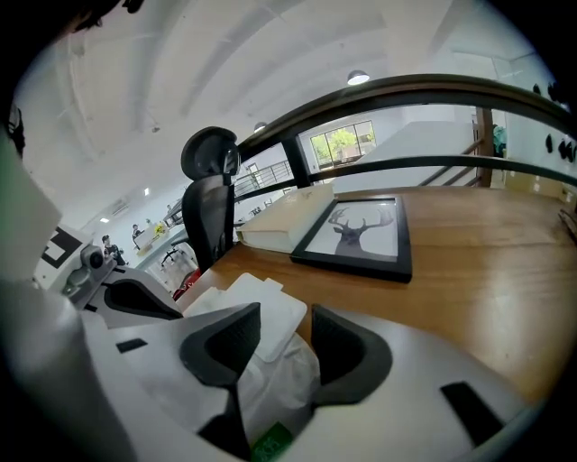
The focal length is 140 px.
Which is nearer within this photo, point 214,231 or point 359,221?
point 359,221

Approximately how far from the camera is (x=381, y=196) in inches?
10.38

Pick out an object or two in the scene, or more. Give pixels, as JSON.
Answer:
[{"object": "pack", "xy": [270, 380]}]

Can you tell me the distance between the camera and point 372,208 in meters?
0.231

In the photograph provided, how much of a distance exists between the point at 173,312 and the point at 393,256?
241 mm

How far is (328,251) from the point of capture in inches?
7.17

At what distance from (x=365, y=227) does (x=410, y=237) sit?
67mm

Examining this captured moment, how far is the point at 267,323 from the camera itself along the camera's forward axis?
129 mm

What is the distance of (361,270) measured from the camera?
0.138 m

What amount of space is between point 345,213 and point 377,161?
9.96 inches

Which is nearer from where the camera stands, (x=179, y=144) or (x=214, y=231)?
(x=214, y=231)

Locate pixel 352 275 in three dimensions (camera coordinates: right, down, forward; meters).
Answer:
(0.074, 0.045, 0.146)

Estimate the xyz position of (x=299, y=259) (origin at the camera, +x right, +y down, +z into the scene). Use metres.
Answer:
(0.016, 0.033, 0.190)

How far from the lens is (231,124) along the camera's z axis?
3896 millimetres

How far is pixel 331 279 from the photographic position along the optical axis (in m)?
0.154

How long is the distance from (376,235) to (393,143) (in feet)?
5.930

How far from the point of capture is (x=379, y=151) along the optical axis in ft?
4.245

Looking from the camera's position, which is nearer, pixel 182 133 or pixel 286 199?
pixel 286 199
